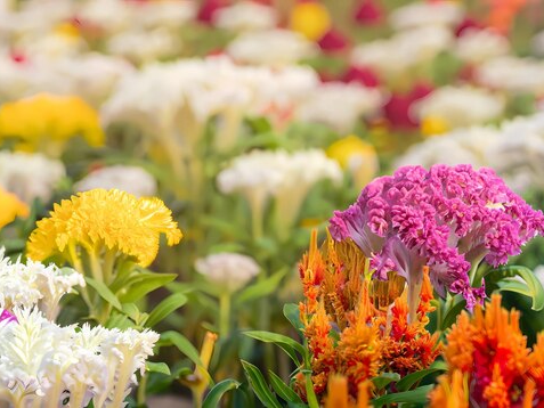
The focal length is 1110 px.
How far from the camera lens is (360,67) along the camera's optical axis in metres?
6.47

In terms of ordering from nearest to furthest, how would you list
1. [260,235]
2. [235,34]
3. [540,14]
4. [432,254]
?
[432,254] < [260,235] < [235,34] < [540,14]

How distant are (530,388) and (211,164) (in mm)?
2740

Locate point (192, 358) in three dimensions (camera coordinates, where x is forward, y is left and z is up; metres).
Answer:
(2.39, 0.17, -0.33)

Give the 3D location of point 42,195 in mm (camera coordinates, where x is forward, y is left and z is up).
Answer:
(3580, 745, 28)

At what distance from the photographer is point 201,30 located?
299 inches

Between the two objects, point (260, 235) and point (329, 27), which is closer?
point (260, 235)

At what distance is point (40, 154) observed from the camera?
425 centimetres

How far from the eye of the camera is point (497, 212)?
1961mm

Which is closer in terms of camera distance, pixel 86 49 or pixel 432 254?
pixel 432 254

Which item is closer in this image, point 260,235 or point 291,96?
point 260,235

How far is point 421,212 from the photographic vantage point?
1900 millimetres

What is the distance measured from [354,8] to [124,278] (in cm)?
699

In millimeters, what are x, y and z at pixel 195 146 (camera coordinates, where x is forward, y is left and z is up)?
(4252, 294, 221)

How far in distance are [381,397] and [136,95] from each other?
2.54 m

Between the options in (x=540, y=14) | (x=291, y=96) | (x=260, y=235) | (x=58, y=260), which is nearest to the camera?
(x=58, y=260)

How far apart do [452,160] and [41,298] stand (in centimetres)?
235

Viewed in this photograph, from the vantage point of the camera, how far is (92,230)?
2098 mm

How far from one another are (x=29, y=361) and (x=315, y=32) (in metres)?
6.80

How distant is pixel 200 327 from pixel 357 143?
138cm

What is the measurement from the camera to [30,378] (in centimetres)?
164

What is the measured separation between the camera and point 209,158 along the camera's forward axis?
13.7ft

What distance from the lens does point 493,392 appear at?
63.8 inches
